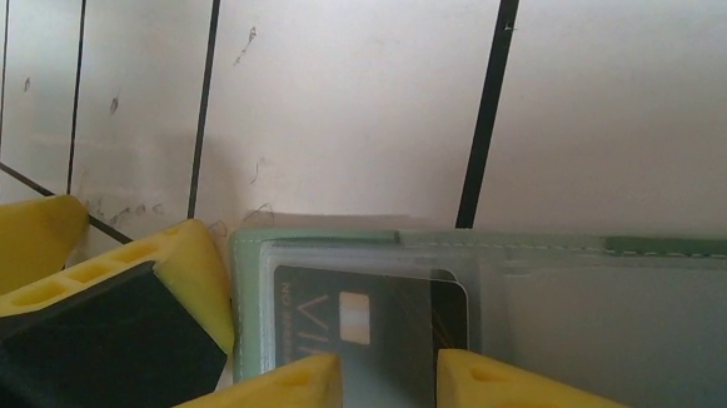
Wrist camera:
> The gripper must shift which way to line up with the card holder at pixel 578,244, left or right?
right
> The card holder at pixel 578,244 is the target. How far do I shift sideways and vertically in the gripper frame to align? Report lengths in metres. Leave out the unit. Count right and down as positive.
[0.035, -0.024]
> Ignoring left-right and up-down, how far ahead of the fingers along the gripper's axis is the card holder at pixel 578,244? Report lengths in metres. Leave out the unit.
0.009
